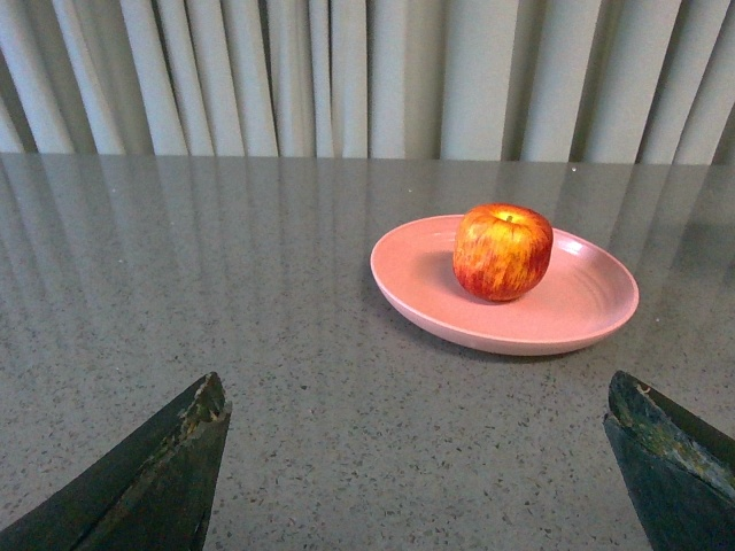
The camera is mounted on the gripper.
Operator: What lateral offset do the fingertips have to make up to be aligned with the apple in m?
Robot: 0.083 metres to the right
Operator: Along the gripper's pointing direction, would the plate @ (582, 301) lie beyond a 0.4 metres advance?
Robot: nope
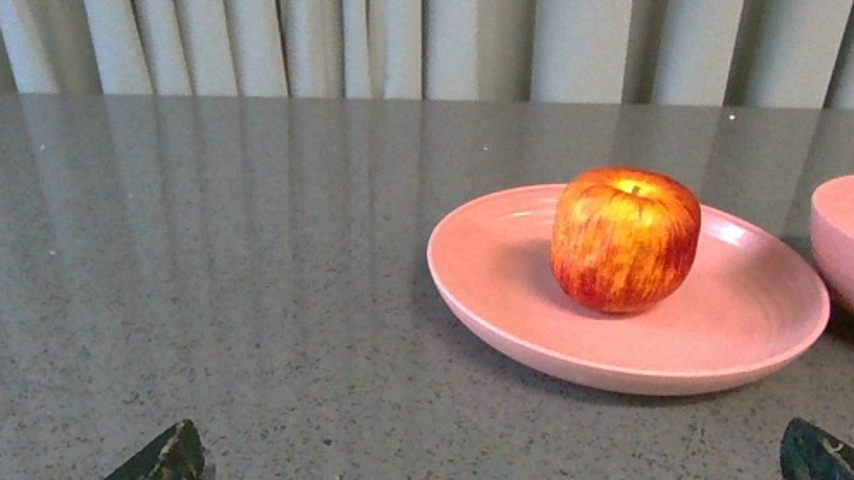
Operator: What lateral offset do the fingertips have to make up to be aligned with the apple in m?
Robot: 0.085 metres to the right
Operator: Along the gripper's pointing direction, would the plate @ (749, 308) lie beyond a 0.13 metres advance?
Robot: yep
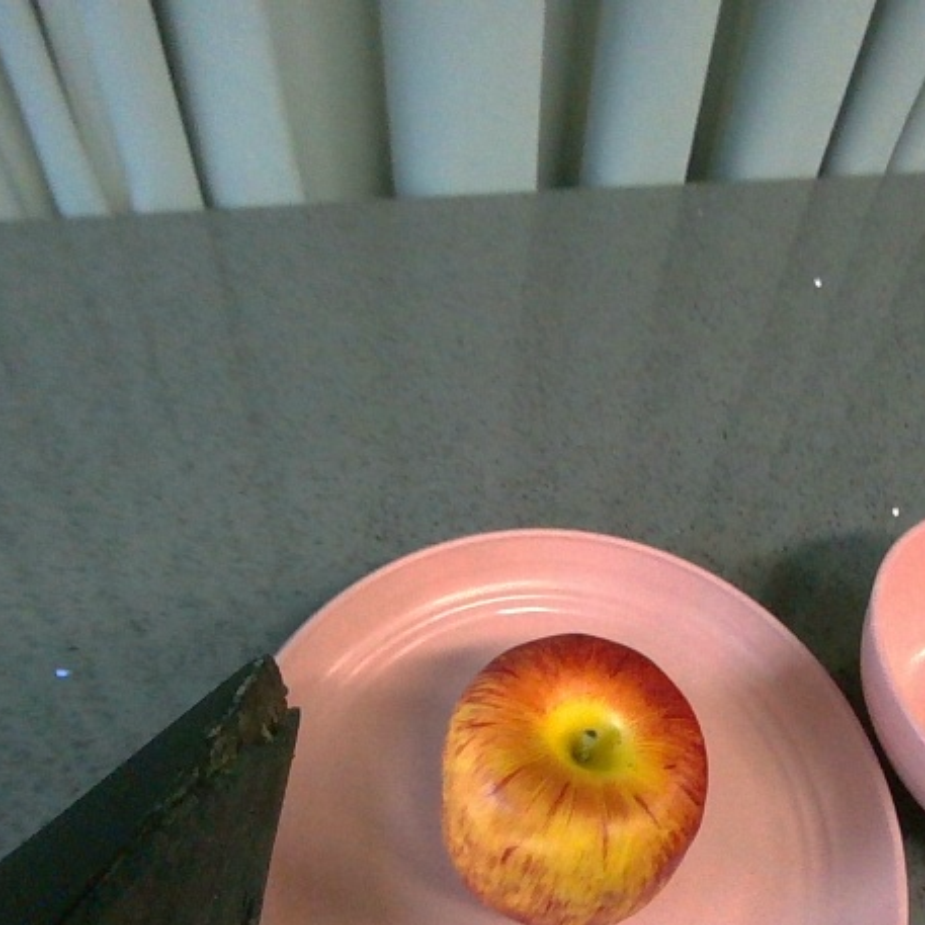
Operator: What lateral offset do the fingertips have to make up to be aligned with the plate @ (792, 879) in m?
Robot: 0.068 metres to the right
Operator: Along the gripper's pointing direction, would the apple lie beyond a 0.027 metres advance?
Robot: yep
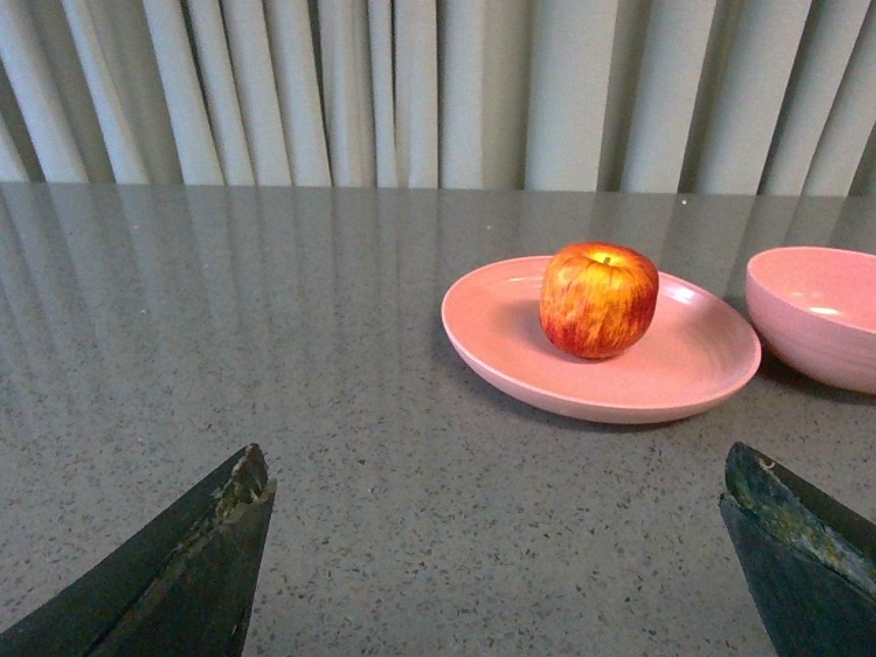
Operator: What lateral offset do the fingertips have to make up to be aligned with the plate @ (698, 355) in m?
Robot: 0.159 metres to the right
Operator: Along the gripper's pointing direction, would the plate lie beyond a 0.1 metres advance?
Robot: yep
